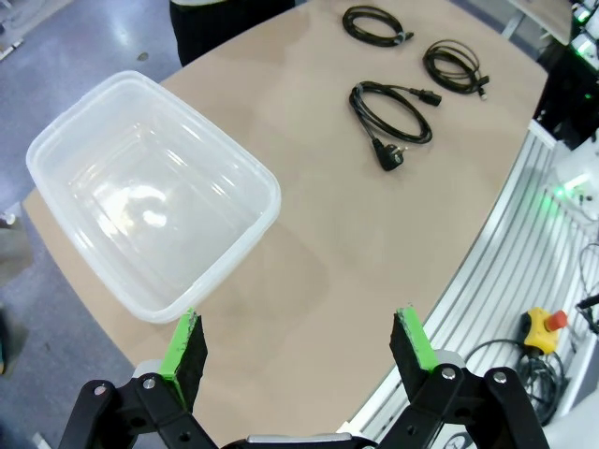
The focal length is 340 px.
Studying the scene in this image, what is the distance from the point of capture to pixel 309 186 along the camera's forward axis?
19.71 inches

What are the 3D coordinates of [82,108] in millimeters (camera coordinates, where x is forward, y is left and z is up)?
(394, 308, 175)

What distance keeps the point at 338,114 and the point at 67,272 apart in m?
0.504

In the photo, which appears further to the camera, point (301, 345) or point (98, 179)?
point (98, 179)

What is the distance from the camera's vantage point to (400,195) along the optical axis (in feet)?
1.681

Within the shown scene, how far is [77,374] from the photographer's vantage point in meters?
1.118

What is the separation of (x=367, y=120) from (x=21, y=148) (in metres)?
1.997

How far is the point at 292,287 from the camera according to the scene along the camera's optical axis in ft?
1.447

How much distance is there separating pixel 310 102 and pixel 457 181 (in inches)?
11.43

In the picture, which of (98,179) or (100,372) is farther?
(100,372)

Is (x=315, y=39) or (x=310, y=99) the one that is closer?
(x=310, y=99)

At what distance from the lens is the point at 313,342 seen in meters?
0.416

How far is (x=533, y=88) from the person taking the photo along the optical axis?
0.689m

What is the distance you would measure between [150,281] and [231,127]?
27.4 centimetres

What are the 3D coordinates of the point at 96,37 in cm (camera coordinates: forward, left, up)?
(184.0, 144.2, 138.8)

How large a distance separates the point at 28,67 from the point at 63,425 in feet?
7.782

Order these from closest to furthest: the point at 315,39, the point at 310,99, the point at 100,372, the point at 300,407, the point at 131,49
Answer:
1. the point at 300,407
2. the point at 310,99
3. the point at 315,39
4. the point at 100,372
5. the point at 131,49

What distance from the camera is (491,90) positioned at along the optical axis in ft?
2.135

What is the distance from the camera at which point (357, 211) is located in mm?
493

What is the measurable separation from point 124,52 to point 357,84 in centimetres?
195.8

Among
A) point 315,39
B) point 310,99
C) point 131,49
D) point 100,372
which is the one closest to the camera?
point 310,99

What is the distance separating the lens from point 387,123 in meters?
0.546

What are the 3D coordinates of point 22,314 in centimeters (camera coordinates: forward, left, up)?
(117.2, 128.4, -39.0)
